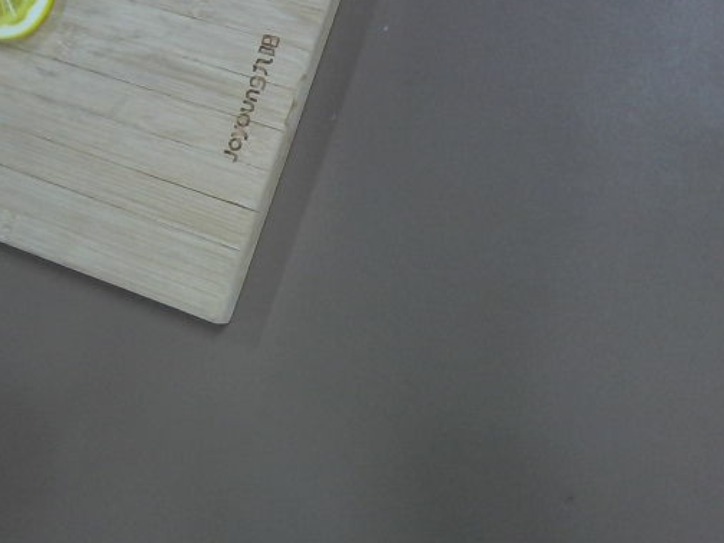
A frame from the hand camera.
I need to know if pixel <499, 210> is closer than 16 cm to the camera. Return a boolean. False
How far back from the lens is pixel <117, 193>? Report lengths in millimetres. Approximately 370 mm
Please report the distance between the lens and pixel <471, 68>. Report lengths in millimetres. Approximately 350 mm
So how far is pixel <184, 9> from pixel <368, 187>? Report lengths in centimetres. Approximately 14.3 cm
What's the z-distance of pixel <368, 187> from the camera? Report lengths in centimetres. Approximately 35.7 cm
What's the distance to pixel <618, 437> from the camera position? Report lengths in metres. Approximately 0.324 m
